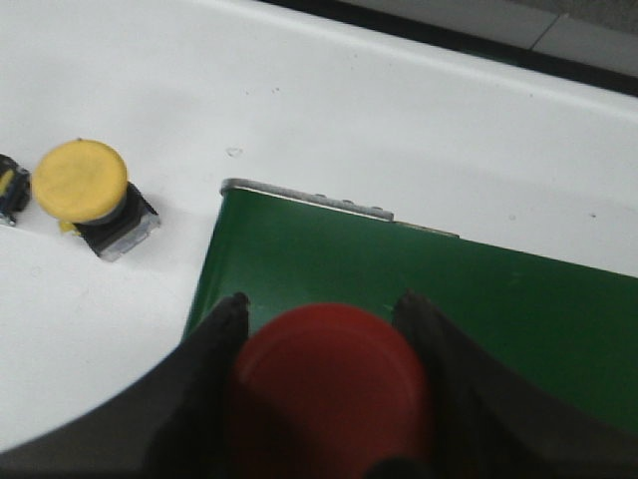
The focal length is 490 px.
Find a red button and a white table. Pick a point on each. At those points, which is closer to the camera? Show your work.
Red button: at (329, 394), depth ≈ 9.2 cm
White table: at (399, 120), depth ≈ 32.4 cm
Comparison: 9.2 < 32.4
Closer: red button
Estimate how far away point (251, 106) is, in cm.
31.3
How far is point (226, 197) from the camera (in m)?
0.224
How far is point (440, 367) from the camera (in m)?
0.093
